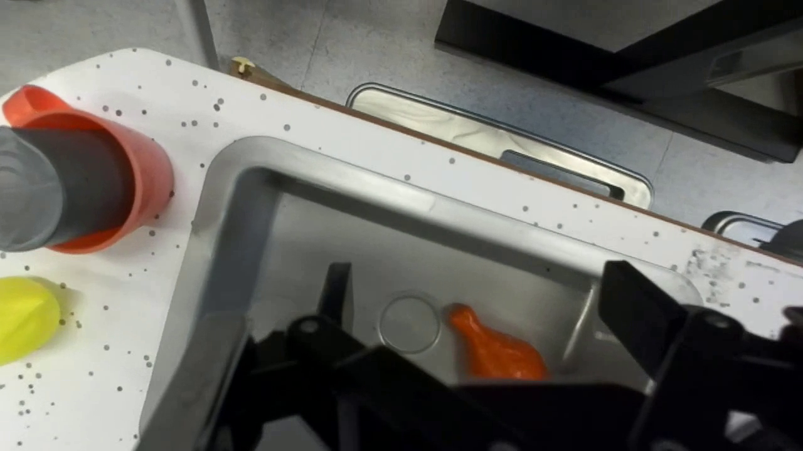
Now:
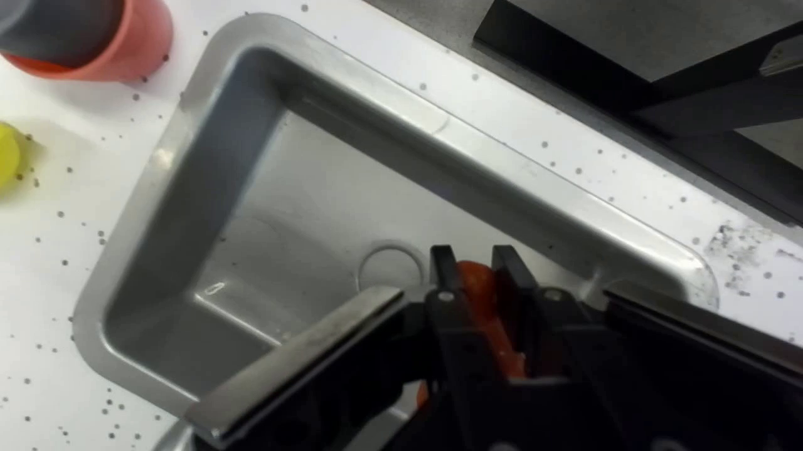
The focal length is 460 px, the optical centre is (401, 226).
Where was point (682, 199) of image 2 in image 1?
[655, 234]
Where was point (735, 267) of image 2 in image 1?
[712, 283]
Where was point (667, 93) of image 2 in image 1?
[631, 64]
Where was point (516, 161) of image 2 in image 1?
[503, 228]
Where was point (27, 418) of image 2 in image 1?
out of view
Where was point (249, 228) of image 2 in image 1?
[272, 307]
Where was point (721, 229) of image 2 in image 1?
[694, 253]
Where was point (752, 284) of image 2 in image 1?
[730, 295]
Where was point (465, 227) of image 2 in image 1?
[467, 268]
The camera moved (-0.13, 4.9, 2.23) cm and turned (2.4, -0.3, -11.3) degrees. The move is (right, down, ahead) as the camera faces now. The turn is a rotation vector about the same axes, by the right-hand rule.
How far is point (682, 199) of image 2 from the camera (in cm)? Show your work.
In image 1: (655, 234)
Lens distortion: small
With the camera's turn undone = (655, 234) rotated by (-2.4, 0.3, 11.3) degrees = (651, 303)
Parallax in y = 303 - 199 = 104 px
Pixels from centre = 303 - 226 = 77 px
Depth = (focal length * move down - pixels from centre * move ahead) / parallax = (460 * 4.9 - 77 * 2.23) / 104 = (2254 - 171.71) / 104 = 2082.29 / 104 = 20.0 cm
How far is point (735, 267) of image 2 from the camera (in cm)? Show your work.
In image 1: (712, 283)
Lens distortion: small
With the camera's turn undone = (712, 283) rotated by (-2.4, 0.3, 11.3) degrees = (699, 364)
Parallax in y = 364 - 267 = 97 px
Pixels from centre = 364 - 226 = 138 px
Depth = (focal length * move down - pixels from centre * move ahead) / parallax = (460 * 4.9 - 138 * 2.23) / 97 = (2254 - 307.74) / 97 = 1946.26 / 97 = 20.1 cm
